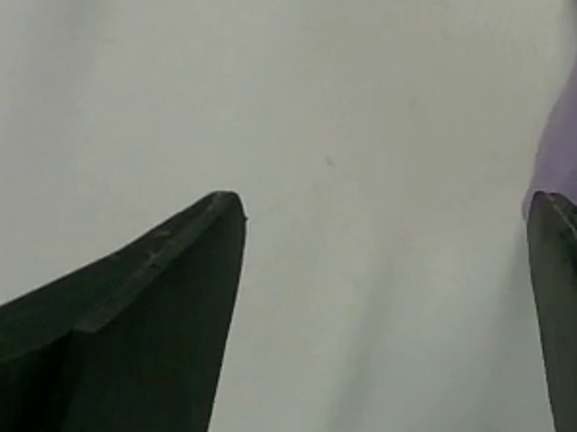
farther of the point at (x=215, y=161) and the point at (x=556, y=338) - the point at (x=215, y=161)
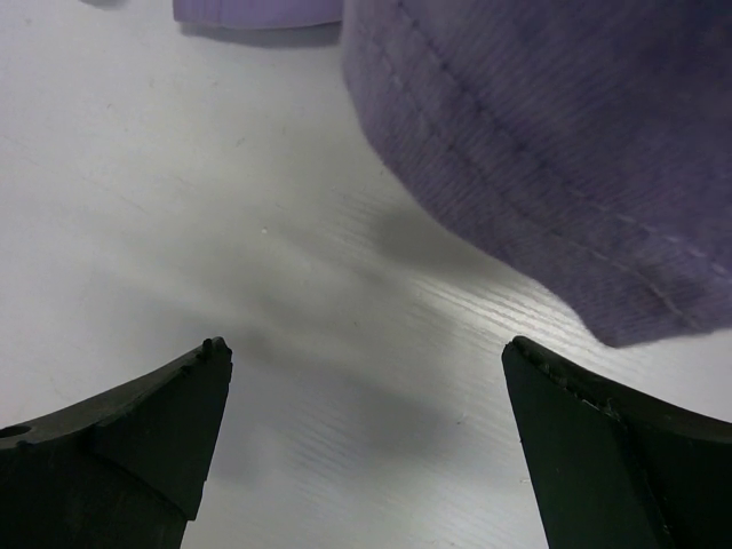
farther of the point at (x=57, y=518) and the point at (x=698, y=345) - the point at (x=698, y=345)
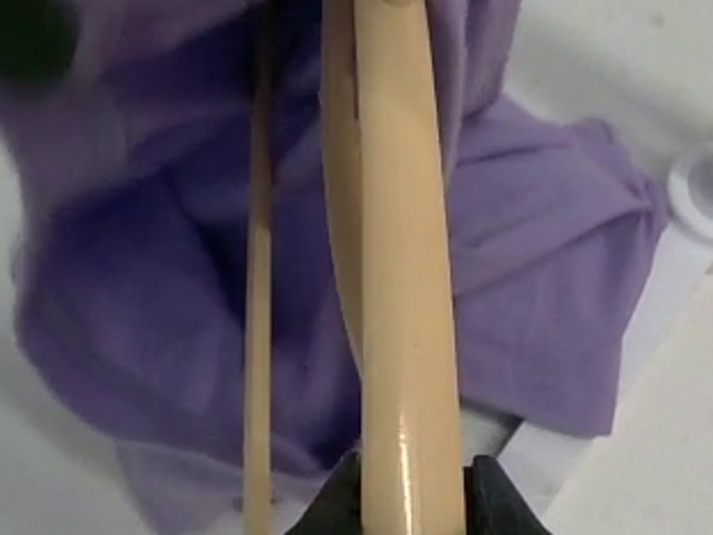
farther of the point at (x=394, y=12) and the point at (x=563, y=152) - the point at (x=563, y=152)
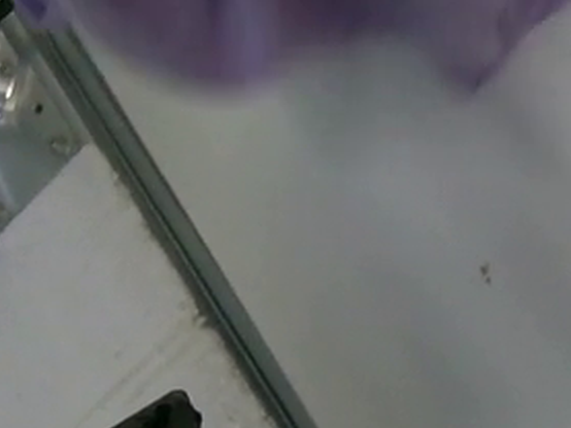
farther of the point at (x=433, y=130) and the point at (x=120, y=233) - the point at (x=120, y=233)
